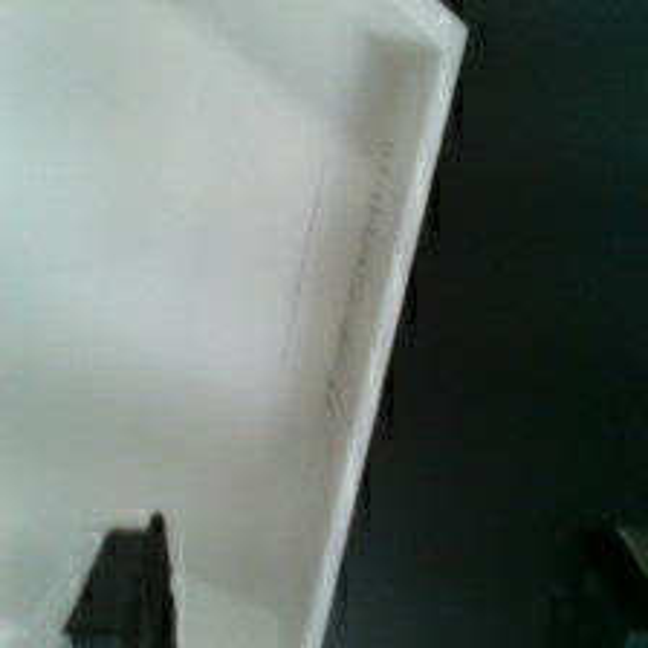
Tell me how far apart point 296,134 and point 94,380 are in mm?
60

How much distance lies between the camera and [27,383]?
0.355 feet

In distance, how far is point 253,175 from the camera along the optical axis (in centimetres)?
11.3

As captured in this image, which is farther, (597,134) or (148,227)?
(597,134)

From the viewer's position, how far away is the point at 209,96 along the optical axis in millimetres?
109

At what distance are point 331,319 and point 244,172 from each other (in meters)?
0.03

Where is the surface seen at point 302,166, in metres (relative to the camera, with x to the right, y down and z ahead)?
(-0.007, -0.022, 0.115)

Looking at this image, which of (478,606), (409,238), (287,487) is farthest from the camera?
(478,606)

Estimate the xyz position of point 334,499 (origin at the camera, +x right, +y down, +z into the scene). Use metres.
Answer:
(0.001, 0.023, 0.106)

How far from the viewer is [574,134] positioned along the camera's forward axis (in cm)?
13.7

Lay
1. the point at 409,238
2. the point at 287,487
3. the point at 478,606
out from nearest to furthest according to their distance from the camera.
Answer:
1. the point at 409,238
2. the point at 287,487
3. the point at 478,606

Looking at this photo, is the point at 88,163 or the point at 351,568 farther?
the point at 351,568

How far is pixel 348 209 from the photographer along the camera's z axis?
118mm

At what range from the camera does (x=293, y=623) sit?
0.12m

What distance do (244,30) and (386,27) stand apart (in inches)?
1.35

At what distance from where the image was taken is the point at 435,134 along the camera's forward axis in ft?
0.33

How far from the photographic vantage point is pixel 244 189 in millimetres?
113

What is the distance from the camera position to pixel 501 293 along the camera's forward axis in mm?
139

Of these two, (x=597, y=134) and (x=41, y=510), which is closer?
(x=41, y=510)

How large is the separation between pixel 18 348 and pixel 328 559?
77mm

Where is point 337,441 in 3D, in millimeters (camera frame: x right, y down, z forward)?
(2, 17, 110)

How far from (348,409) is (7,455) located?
0.08 metres

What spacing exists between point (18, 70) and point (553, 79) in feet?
0.45
